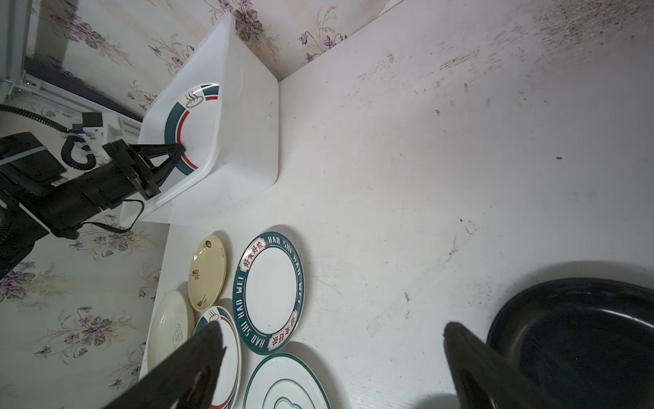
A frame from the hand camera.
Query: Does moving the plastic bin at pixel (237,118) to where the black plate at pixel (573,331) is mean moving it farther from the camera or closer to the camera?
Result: closer
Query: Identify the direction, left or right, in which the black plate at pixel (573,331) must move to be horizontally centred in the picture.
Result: left
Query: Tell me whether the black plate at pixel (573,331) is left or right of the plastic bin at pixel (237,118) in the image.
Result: right
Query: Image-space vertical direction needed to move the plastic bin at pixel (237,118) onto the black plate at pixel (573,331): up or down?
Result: down
